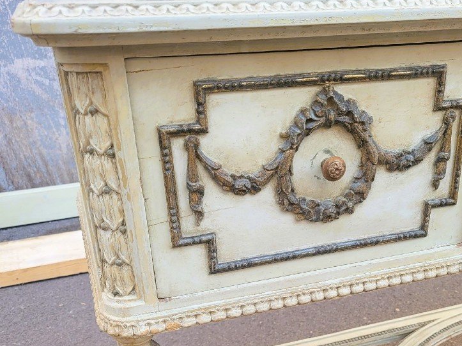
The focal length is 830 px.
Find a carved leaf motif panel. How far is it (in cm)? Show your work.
Location: (100, 180)
Endpoints: (82, 71), (122, 295)
Apparent size = √((122 − 82)² + (295 − 71)²) = 228 px
Actual size ≈ 29.3 cm
Depth = focal length × actual size ÷ apparent size = 830 × 29.3 ÷ 228 = 106.7 cm
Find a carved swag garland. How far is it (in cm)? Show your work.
Location: (292, 140)
Endpoints: (187, 184), (449, 138)
Apparent size = √((449 − 187)² + (184 − 138)²) = 266 px
Actual size ≈ 37.5 cm
Depth = focal length × actual size ÷ apparent size = 830 × 37.5 ÷ 266 = 117.0 cm
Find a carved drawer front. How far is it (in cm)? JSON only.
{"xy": [307, 166], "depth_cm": 119.5}
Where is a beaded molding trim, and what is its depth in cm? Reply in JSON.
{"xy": [291, 299], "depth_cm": 126.0}
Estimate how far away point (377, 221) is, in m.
1.27
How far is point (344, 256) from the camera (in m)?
1.28
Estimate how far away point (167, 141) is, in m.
1.08
